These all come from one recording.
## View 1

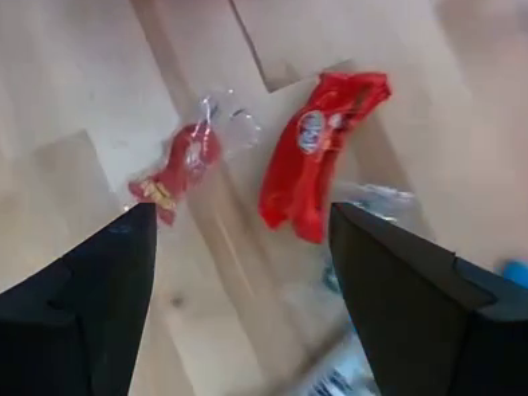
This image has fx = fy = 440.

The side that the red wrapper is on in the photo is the right.
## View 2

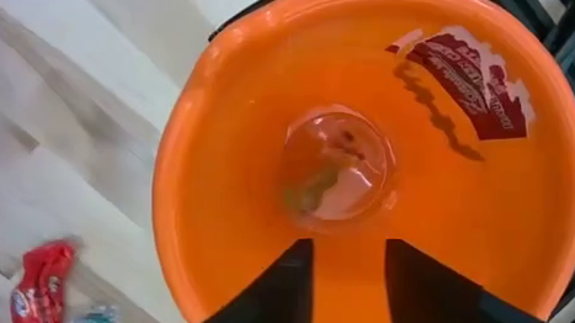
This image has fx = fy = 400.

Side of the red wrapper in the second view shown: left.
